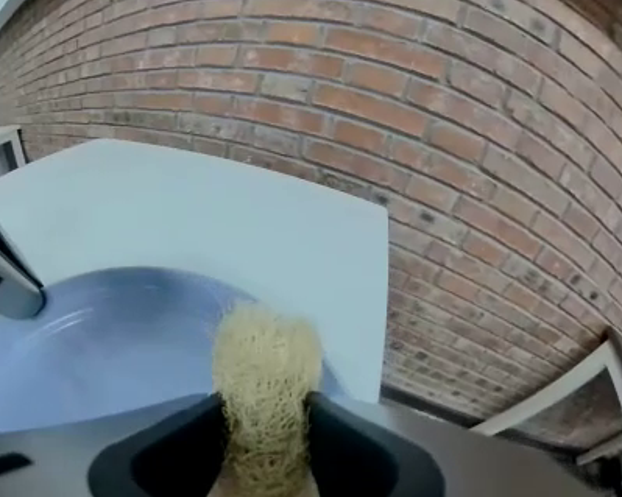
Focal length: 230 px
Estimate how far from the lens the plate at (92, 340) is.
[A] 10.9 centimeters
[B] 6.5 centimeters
A
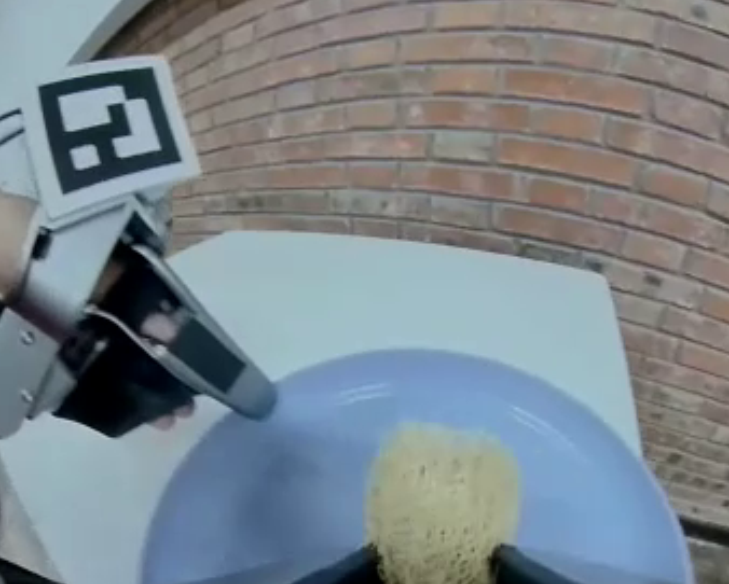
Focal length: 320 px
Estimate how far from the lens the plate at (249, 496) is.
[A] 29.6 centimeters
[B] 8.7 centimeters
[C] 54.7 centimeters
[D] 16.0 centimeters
D
